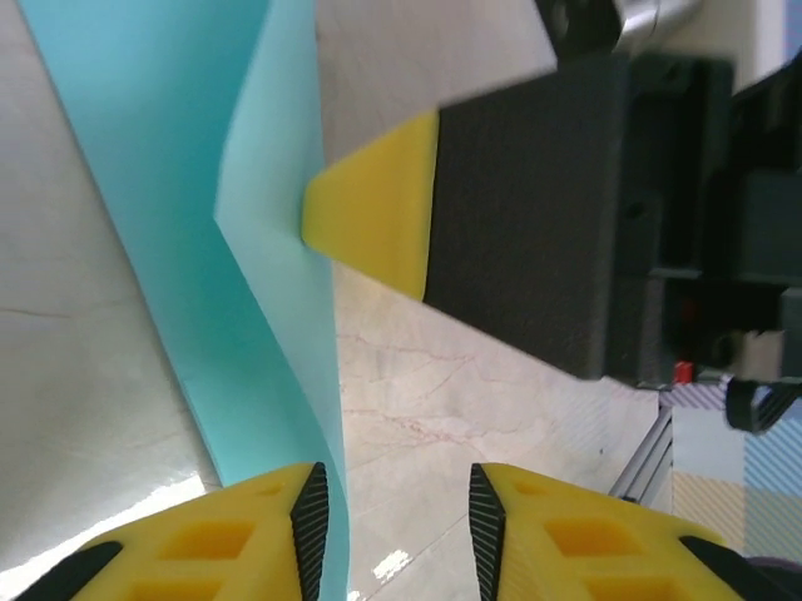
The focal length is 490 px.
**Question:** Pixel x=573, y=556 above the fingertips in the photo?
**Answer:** No.

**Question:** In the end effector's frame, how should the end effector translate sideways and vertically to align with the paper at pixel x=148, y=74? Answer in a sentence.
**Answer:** To center the paper at pixel x=148, y=74 on the tool axis, the gripper moves 6 cm to the left and 7 cm up.

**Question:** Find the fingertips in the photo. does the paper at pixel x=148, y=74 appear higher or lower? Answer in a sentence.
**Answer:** The paper at pixel x=148, y=74 is higher in the photo.

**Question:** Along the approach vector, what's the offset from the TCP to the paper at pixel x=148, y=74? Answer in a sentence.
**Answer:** Counting only the direction the gripper points, the paper at pixel x=148, y=74 is ahead of the jaw tips by 5 cm.

